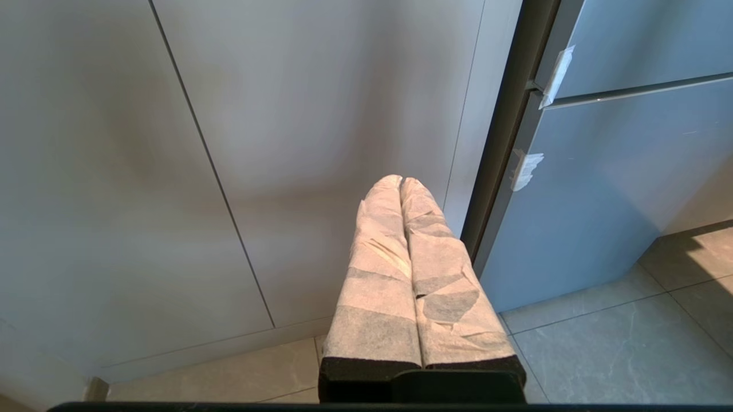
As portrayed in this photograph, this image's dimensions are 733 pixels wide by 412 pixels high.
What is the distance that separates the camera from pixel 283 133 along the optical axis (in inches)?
24.55

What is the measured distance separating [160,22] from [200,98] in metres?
0.108

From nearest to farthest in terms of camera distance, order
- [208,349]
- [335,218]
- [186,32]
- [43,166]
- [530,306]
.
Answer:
[186,32]
[43,166]
[335,218]
[208,349]
[530,306]

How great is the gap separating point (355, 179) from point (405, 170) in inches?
3.96

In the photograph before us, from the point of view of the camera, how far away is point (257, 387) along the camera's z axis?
1.073m

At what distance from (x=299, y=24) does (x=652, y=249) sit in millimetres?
1599

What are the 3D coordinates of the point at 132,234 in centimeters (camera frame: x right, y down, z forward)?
(-43.0, 5.1, 69.1)

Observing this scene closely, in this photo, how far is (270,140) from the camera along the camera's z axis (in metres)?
0.626

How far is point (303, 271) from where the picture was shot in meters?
0.918

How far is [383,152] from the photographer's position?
2.335ft

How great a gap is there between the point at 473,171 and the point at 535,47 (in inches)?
11.15

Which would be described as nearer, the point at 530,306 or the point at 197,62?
the point at 197,62

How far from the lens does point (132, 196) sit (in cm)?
63.3

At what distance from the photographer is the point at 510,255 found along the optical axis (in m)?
0.972

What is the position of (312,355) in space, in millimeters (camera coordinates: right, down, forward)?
(-158, 450, 1126)

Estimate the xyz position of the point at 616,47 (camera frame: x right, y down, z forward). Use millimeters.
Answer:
(395, -249, 583)

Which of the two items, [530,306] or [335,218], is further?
[530,306]

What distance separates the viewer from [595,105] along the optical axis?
0.664m

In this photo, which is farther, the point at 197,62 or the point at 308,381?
the point at 308,381

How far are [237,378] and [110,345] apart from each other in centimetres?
34.3

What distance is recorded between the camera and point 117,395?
105.3cm

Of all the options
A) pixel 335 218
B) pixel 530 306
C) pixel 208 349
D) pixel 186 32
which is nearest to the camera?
pixel 186 32

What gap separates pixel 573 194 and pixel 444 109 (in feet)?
1.307
